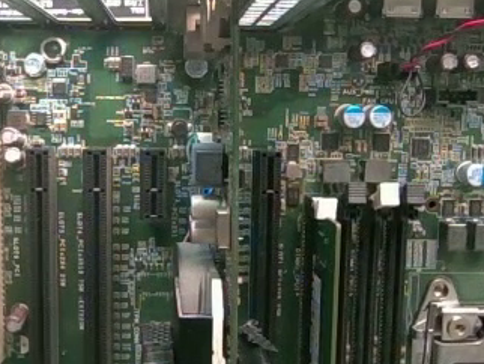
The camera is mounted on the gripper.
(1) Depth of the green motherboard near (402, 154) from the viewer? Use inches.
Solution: 8.9
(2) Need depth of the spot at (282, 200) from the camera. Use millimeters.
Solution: 222
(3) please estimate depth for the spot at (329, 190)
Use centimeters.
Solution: 22.1
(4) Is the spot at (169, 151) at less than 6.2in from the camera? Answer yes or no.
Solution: no
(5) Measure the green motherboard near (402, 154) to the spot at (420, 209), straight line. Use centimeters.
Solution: 2.2
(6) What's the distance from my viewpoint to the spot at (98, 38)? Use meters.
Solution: 0.208
